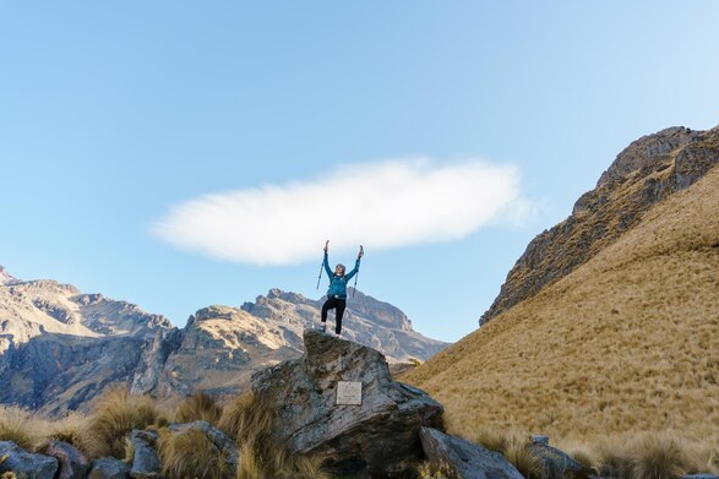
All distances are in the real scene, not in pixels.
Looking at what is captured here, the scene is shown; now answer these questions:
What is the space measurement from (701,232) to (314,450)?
135ft

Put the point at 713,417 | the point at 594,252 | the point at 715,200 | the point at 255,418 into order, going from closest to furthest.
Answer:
the point at 255,418 → the point at 713,417 → the point at 715,200 → the point at 594,252

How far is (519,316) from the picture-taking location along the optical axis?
156 ft

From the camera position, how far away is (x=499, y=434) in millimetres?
13141

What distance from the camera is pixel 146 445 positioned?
976cm

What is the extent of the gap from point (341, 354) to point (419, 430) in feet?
8.60

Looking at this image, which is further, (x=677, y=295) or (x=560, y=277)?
(x=560, y=277)

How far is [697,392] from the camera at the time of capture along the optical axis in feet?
63.4

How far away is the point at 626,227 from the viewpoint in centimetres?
5762

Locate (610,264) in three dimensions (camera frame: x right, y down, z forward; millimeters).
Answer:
(24150, 2376, 44634)

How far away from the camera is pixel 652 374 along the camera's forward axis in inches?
904

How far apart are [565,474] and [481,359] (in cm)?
2894

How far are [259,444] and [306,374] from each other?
1.99m

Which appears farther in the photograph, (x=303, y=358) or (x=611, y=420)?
(x=611, y=420)

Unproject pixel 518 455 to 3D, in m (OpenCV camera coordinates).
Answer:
(4.01, 5.44, 11.65)

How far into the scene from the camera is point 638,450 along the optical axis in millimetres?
12050

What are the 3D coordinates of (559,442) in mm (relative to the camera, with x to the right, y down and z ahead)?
(6795, 6929, 15741)

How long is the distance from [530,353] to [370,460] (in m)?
26.8

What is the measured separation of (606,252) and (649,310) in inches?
832

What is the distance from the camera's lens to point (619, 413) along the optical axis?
792 inches

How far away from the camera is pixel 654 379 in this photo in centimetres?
2207

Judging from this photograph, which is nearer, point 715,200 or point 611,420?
point 611,420

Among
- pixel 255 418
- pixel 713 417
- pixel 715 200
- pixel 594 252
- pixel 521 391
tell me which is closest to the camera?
pixel 255 418
